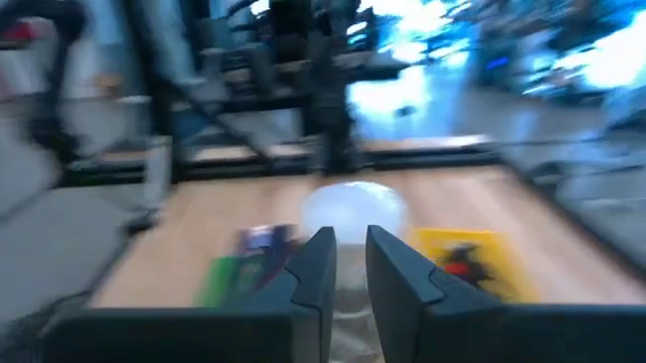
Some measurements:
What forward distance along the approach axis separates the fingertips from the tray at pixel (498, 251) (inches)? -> 10.5
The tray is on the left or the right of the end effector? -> right
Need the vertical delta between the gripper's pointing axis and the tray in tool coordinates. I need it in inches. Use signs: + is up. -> -6.8
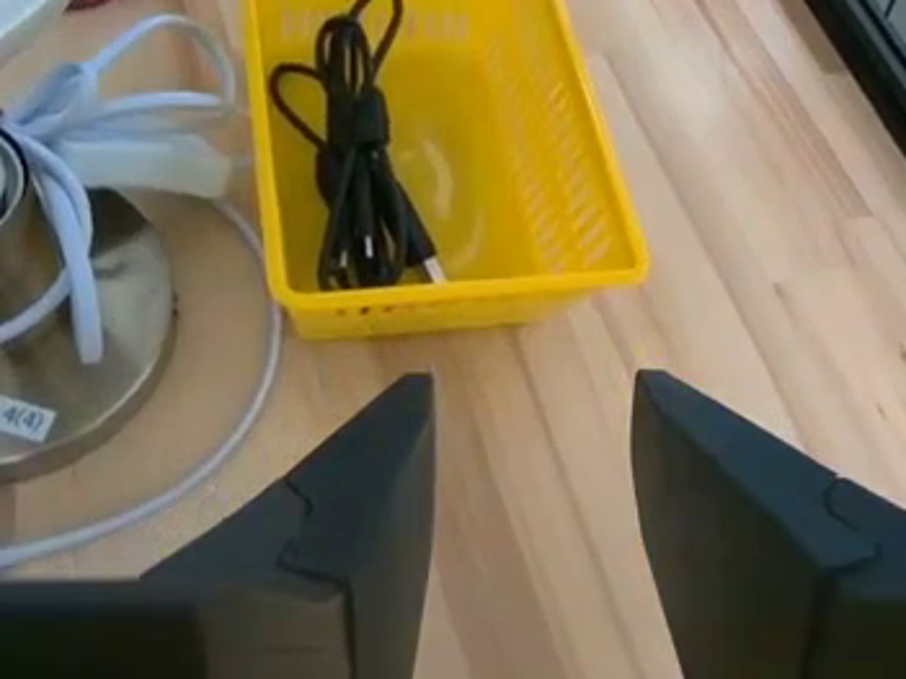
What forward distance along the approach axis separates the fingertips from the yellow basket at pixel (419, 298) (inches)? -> 4.5
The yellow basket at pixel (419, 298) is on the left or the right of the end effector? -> left
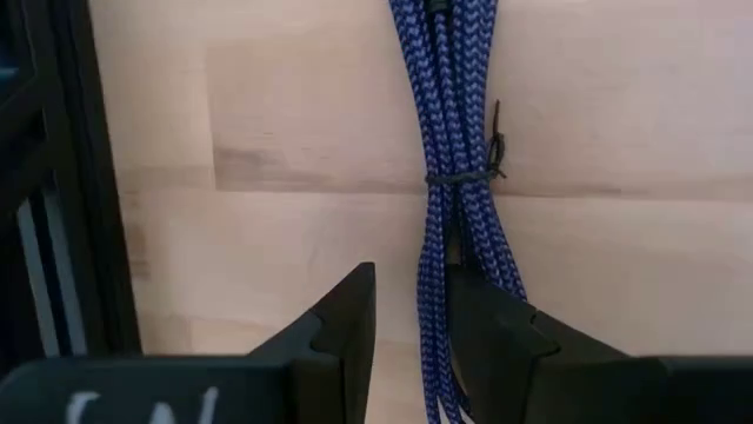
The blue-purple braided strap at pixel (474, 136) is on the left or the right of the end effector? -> right
